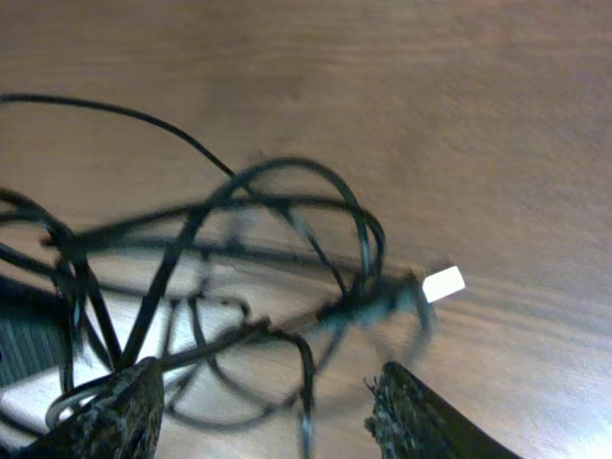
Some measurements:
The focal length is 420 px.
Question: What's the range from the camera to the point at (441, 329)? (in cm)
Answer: 29.4 centimeters

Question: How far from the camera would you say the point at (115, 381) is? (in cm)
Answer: 7.6 centimeters

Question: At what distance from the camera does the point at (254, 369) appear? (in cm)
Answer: 35.8 centimeters

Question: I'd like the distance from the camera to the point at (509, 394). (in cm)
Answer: 28.3 centimeters

